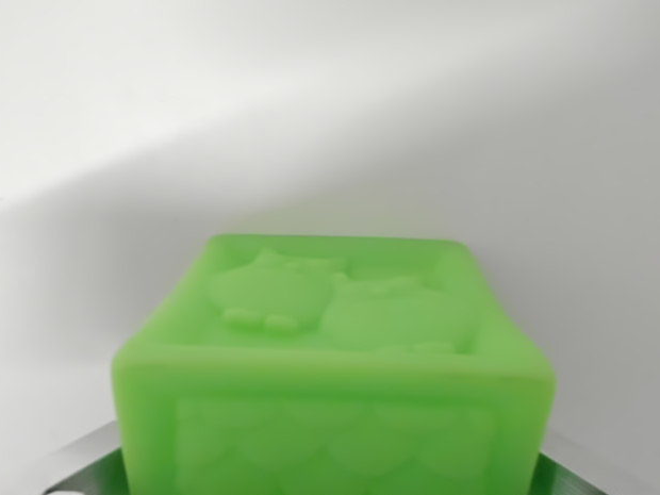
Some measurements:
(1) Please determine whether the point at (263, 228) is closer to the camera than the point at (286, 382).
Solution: Nope.
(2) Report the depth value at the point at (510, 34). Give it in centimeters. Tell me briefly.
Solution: 10.0 cm.
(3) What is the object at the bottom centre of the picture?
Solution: A green toy block
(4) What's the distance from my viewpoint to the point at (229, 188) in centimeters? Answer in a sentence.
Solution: That's 11.0 cm.
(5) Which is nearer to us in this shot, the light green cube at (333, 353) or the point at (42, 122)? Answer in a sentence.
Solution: It looks like the light green cube at (333, 353) is nearer.
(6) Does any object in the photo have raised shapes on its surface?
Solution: Yes, there are raised shapes on the top and front of an object.
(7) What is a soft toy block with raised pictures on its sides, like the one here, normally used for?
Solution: Children's play, such as stacking
